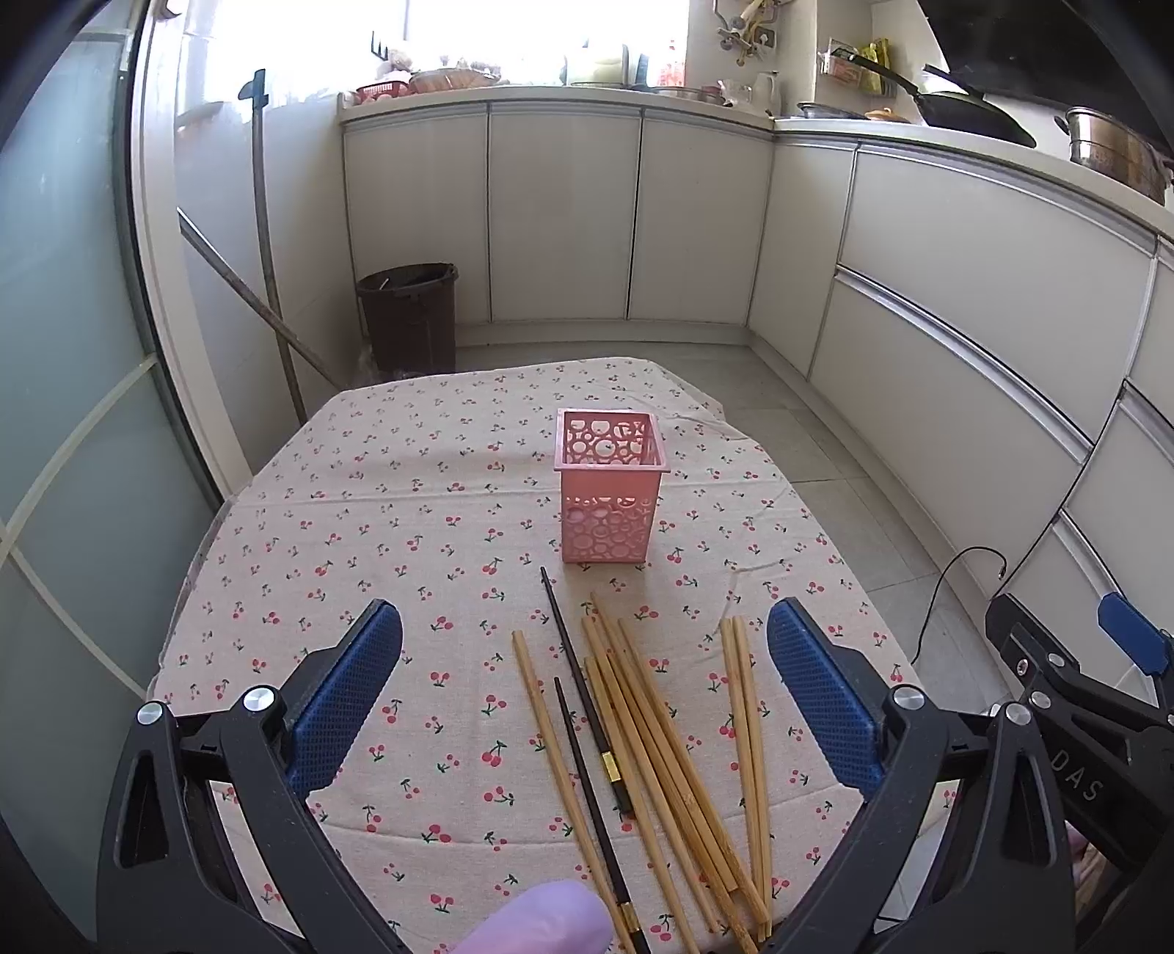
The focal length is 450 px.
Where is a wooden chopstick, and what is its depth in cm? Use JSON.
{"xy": [588, 853], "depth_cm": 19.0}
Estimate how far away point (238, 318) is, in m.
0.556
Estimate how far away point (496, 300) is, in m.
1.208
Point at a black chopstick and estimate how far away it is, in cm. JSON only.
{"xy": [569, 647], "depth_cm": 29.9}
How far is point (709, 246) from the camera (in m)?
1.170
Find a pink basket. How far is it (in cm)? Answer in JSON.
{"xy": [596, 514], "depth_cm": 32.8}
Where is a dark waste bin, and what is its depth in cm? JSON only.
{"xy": [409, 310], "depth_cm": 91.5}
